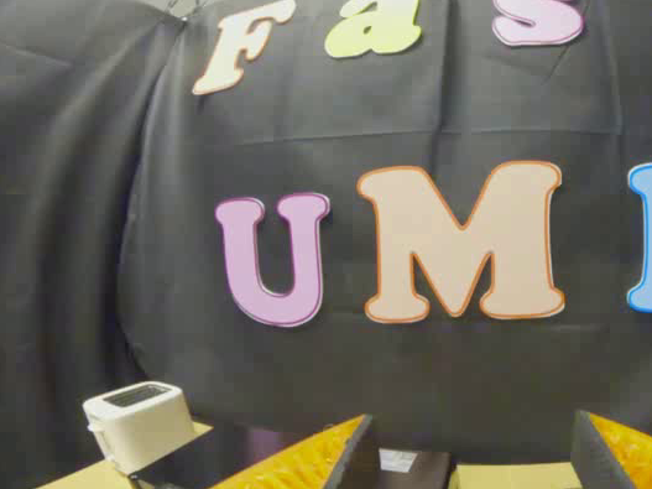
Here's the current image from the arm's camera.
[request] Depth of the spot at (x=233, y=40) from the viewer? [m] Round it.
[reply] ~0.94 m
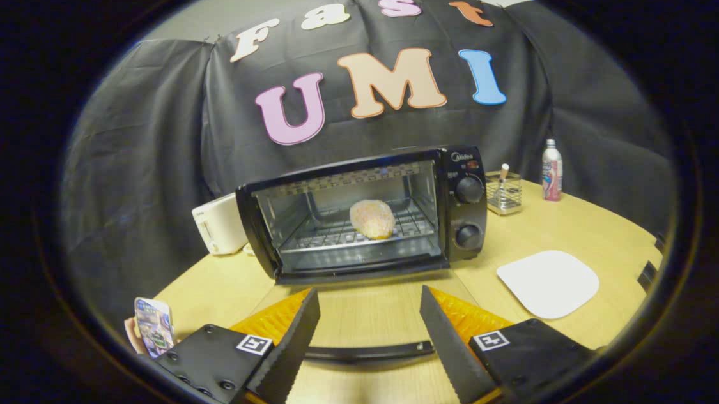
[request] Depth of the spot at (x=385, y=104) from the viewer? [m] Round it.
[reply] ~0.65 m
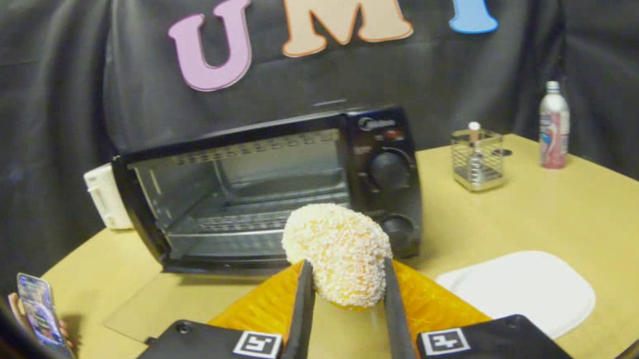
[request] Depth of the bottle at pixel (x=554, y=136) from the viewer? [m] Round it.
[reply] ~0.37 m
